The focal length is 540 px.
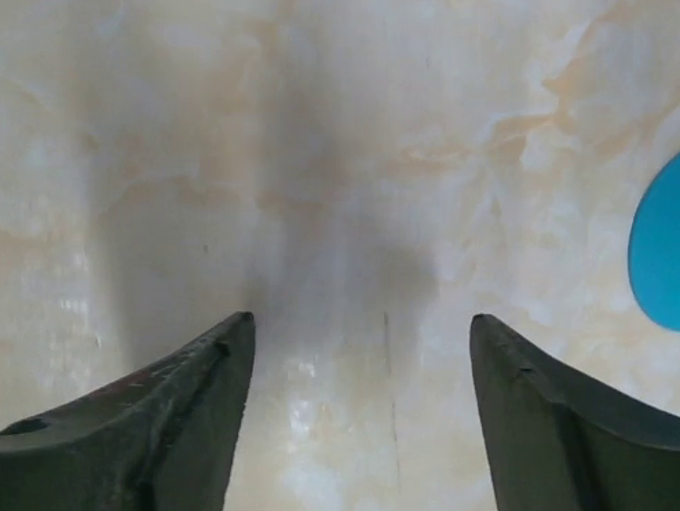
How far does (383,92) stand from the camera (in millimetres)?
148

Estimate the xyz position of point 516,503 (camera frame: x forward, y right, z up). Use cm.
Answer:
(10.4, 3.5, -4.9)

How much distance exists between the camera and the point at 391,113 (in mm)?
150

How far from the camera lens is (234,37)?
13.5cm

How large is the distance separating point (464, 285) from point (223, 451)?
0.088m

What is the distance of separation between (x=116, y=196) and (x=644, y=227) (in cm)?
17.0

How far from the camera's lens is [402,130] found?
5.99 inches

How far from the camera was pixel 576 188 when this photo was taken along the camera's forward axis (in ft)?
0.568

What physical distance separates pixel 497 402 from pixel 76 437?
0.084m

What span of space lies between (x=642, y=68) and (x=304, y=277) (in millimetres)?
129

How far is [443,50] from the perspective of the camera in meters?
0.150

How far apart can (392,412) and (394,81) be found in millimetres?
102

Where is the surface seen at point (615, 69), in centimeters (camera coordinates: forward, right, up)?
(16.6, 8.9, 6.0)

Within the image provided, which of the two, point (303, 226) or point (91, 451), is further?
point (303, 226)

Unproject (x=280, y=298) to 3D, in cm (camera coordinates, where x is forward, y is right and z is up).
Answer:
(15.4, -1.7, -1.2)

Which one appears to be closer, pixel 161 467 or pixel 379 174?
pixel 161 467

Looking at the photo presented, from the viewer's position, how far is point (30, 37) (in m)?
0.124

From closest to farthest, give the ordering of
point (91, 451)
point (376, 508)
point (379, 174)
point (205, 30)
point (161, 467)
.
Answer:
point (91, 451) → point (161, 467) → point (205, 30) → point (379, 174) → point (376, 508)

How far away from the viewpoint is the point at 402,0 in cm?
14.3

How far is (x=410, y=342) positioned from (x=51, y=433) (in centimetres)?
11.4

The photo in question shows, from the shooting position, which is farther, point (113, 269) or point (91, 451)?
point (113, 269)

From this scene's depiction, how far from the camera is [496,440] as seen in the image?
0.391 feet

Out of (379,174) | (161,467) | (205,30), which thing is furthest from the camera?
(379,174)
